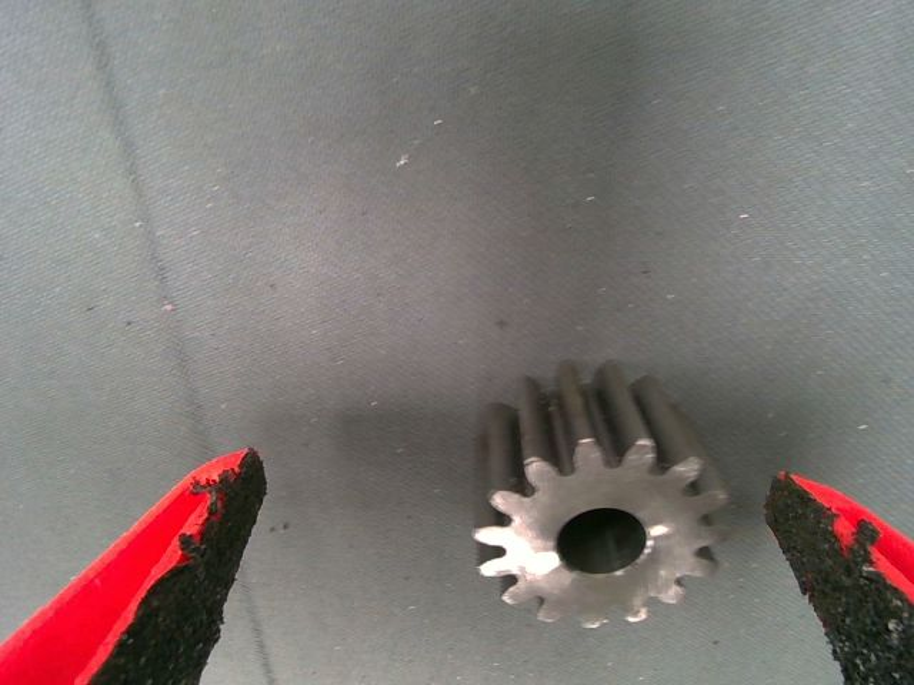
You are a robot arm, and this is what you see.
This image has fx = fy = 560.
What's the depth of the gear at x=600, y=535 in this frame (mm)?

About 94 millimeters from the camera.

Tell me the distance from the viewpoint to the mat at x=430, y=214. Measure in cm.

Depth: 9.0 centimeters.

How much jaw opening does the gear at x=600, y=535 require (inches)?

Best guess: 1.4 inches.

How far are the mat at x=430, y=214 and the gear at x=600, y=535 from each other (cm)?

My estimate is 6.1 centimeters.

